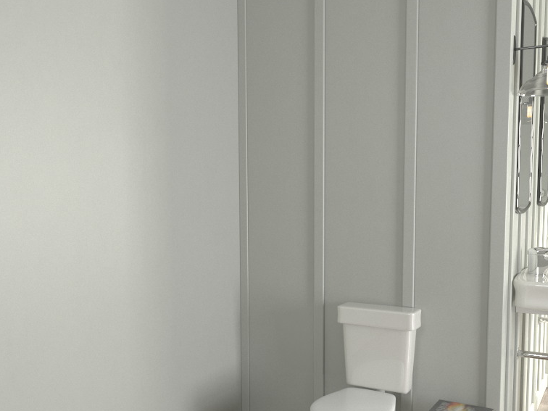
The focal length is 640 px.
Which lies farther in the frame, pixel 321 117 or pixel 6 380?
pixel 321 117

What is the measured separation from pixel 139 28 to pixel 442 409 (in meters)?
1.87

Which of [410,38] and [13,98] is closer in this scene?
[13,98]

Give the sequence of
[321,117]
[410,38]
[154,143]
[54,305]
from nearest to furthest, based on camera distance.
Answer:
[54,305] → [154,143] → [410,38] → [321,117]

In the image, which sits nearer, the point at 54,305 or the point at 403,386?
the point at 54,305

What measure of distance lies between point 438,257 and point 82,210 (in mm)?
1425

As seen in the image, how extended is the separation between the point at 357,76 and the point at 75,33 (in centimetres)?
121

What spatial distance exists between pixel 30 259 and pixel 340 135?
145 cm

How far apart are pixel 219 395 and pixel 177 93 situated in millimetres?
1382

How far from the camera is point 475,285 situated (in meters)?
2.59

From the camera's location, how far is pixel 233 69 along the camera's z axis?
3.01m

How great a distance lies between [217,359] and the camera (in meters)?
2.91

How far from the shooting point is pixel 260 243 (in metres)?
3.03

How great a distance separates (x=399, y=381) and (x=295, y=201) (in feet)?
2.95

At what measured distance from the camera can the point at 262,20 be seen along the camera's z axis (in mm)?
2987

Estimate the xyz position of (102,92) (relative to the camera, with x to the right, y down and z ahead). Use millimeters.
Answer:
(-600, -397, 2231)

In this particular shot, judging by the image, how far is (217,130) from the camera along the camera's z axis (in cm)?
290

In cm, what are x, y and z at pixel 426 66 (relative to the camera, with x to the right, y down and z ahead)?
(61, -55, 266)

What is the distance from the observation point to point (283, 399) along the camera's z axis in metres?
3.01

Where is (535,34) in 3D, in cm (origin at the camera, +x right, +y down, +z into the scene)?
(117, -76, 304)

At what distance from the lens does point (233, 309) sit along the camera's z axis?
3027mm

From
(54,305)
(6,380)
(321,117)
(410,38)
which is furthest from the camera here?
(321,117)

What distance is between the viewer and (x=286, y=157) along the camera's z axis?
116 inches
